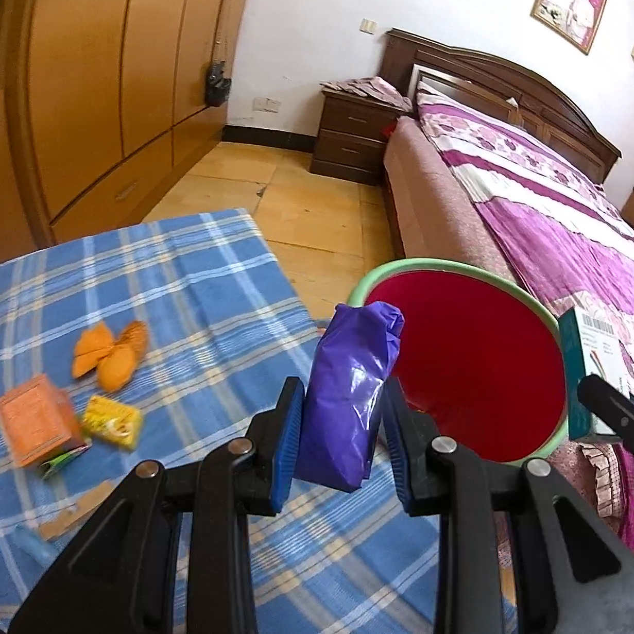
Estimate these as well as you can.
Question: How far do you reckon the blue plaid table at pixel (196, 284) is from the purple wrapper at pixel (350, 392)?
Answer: 22.3 cm

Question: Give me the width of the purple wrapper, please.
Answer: 2.6 cm

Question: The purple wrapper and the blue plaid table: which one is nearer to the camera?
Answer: the purple wrapper

